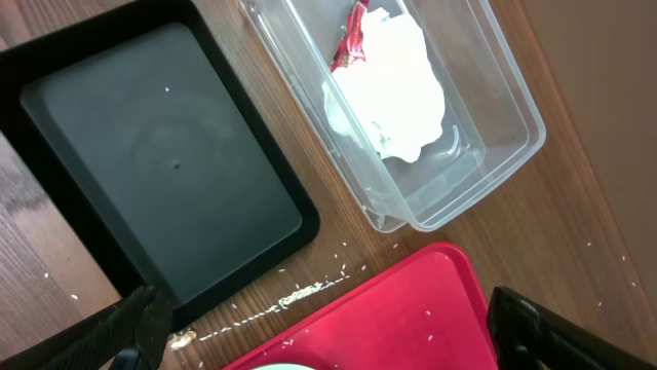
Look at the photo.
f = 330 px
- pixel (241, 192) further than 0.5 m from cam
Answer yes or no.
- No.
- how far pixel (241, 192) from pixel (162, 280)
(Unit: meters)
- Approx. 0.115 m.
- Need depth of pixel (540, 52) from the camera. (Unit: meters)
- Approx. 0.479 m.
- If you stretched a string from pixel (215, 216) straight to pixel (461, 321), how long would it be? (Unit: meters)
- Approx. 0.334 m.
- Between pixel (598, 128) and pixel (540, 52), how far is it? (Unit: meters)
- Approx. 0.137 m.
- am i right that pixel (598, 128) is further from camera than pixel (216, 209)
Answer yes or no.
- Yes.
